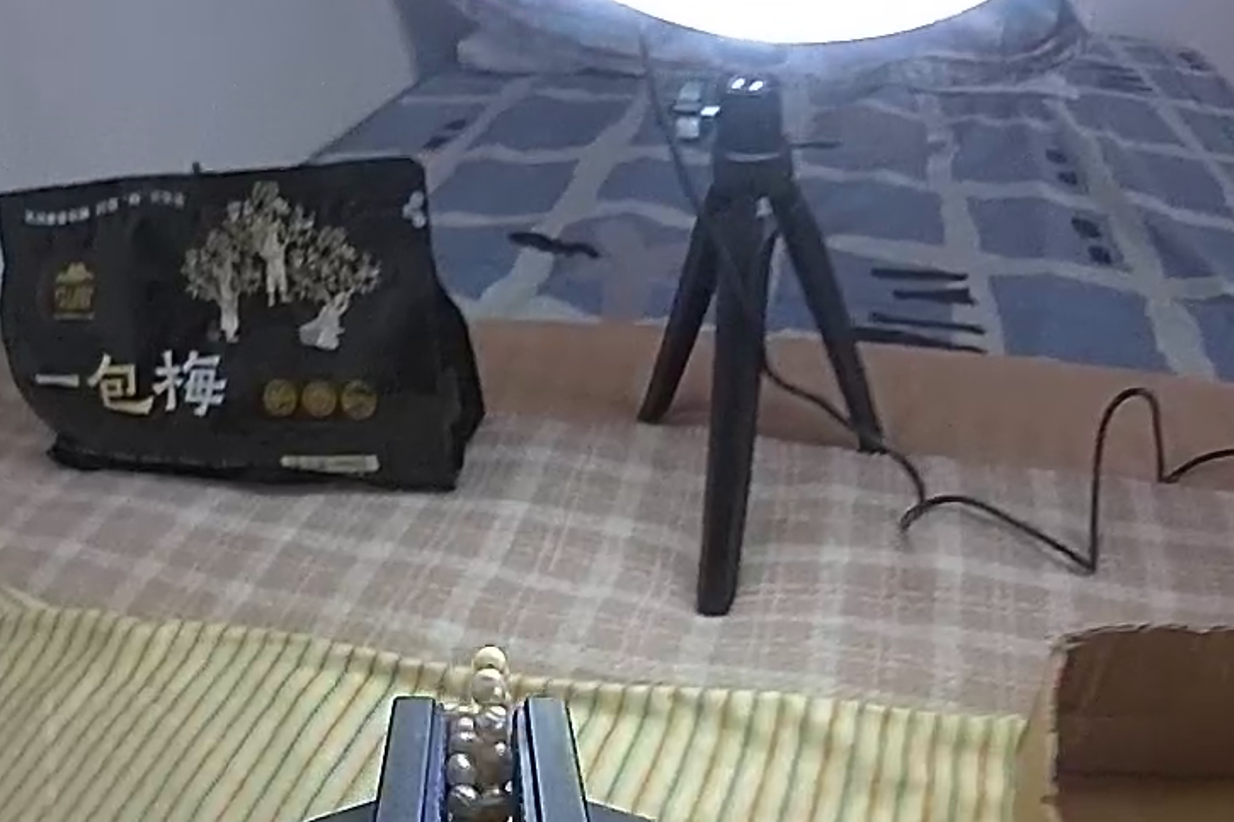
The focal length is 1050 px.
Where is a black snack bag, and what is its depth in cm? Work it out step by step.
Position in the image: (266, 329)
Endpoints: (227, 172), (250, 478)
Span in the image = √((250 − 227)² + (478 − 172)²) = 307 px
True span ≈ 14.3 cm
Depth = focal length × true span / span in the image = 1050 × 14.3 / 307 = 48.9 cm
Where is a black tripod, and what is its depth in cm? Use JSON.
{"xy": [749, 205], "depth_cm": 37.5}
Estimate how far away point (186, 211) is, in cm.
45.8
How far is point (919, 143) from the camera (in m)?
0.852
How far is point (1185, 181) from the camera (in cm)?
76.5
